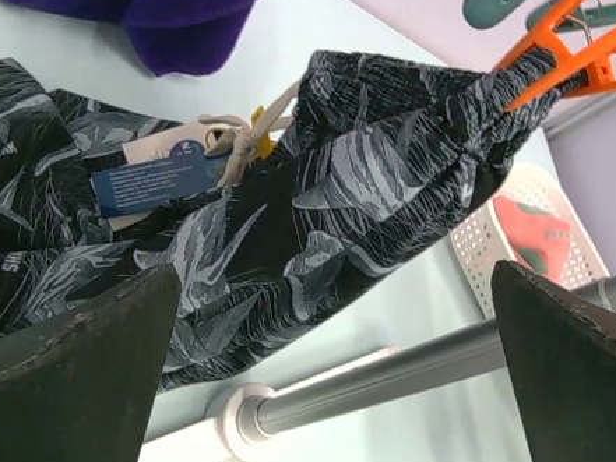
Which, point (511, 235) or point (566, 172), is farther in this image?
point (566, 172)

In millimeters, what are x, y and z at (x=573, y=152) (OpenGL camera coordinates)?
(526, 154, -1034)

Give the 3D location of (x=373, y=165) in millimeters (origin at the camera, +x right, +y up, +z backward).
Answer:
(22, 22, -183)

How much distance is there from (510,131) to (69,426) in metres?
0.16

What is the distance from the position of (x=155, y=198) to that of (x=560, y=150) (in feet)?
3.03

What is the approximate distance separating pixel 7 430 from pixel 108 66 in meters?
0.45

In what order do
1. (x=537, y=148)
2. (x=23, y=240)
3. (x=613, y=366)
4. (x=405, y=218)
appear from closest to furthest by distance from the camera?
1. (x=613, y=366)
2. (x=405, y=218)
3. (x=23, y=240)
4. (x=537, y=148)

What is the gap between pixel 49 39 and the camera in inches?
17.45

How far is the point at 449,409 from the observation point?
553mm

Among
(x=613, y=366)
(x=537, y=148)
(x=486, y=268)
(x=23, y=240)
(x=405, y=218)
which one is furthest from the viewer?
(x=537, y=148)

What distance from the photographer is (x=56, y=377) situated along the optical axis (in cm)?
8.2

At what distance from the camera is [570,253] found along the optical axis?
76.5 cm

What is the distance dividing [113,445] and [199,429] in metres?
0.29

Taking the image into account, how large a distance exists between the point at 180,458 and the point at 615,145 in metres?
0.95

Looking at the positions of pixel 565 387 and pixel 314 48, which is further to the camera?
pixel 314 48

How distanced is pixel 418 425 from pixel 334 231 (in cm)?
38.4

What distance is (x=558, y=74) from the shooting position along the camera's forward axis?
0.555 ft

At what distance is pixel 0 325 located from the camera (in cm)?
29.0

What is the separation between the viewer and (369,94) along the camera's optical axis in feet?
0.83

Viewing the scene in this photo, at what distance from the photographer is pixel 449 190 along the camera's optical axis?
0.658ft

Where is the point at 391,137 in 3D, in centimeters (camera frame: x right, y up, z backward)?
(2.8, 3.1, -18.0)

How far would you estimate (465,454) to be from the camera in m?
0.54

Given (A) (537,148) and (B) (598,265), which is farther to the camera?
(A) (537,148)
